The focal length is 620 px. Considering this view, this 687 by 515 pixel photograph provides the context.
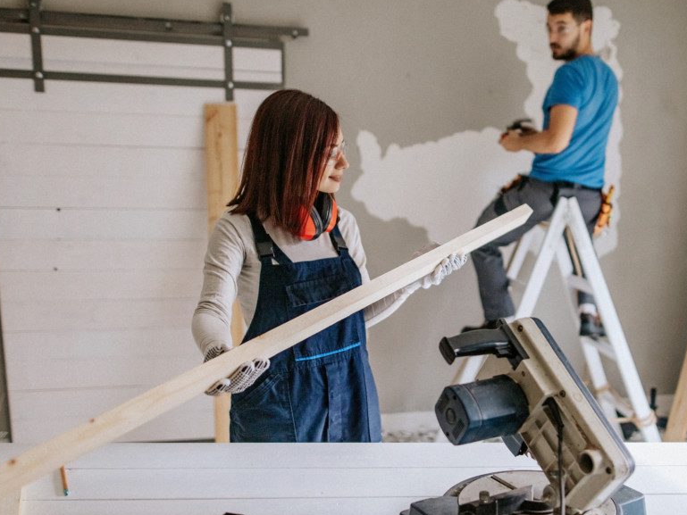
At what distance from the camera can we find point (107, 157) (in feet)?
8.62

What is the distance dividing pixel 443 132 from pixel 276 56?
798mm

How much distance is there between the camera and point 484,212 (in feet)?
8.58

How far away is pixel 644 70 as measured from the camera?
2.87 m

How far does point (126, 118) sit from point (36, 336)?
3.24ft

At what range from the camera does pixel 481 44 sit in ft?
9.04

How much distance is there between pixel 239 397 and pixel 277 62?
5.29 feet

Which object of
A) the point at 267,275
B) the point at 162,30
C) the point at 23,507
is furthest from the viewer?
the point at 162,30

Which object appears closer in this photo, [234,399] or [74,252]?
[234,399]

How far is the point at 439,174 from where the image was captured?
111 inches

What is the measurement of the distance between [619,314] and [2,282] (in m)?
2.82

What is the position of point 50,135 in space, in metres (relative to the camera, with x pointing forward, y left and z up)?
(2.58, 1.18, 0.49)

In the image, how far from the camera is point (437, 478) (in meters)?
1.21

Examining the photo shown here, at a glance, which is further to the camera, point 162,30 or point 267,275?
point 162,30

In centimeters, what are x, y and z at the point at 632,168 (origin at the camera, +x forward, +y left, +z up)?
(294, -141, 43)

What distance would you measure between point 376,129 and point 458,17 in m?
0.61

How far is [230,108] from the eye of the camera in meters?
2.66

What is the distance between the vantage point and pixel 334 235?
1633 millimetres

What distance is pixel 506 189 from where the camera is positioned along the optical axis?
257cm

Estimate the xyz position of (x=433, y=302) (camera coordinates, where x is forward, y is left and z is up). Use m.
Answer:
(2.91, -0.43, -0.21)

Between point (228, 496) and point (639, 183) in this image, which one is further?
point (639, 183)

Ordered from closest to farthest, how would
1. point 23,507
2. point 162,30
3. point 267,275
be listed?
1. point 23,507
2. point 267,275
3. point 162,30

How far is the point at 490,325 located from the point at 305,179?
661mm
